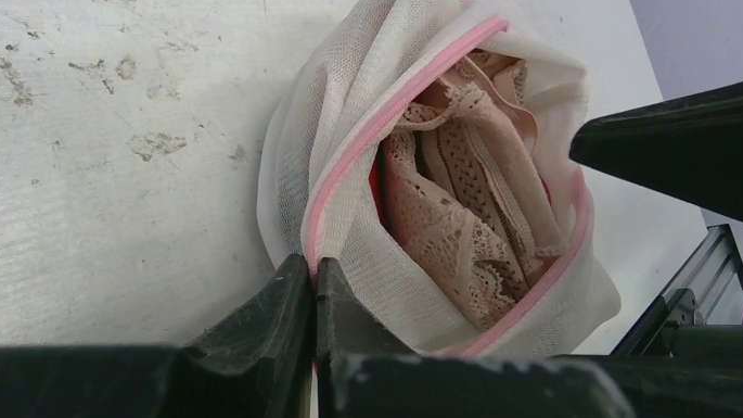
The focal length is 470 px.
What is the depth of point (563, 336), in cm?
16.0
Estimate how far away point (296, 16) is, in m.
0.242
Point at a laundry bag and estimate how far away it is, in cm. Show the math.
Location: (436, 19)
Opposite edges: (314, 53), (595, 328)
Apparent span = √((595 − 314)² + (328 − 53)²) = 393 px
Physical span ≈ 14.0 cm
Depth = focal length × physical span ÷ apparent span = 470 × 14.0 ÷ 393 = 16.7 cm
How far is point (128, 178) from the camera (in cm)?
17.6
